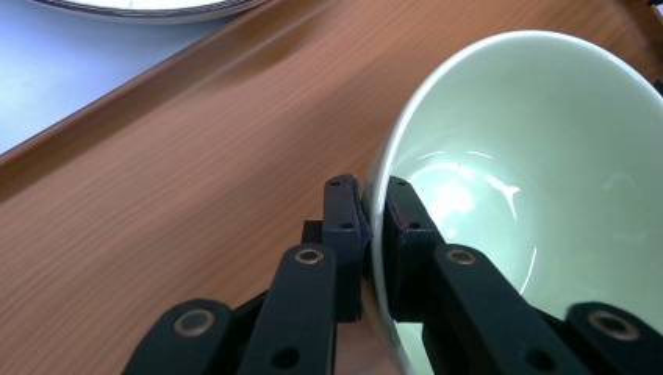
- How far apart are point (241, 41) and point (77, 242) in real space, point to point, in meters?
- It comes to 0.094 m.
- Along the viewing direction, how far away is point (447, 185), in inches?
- Approximately 6.1 in.
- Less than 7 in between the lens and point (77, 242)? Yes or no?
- yes
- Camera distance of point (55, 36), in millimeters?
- 122 mm or so.
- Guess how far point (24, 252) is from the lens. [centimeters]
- Looks like 11.0 cm.
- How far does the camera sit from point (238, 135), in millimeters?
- About 134 mm.
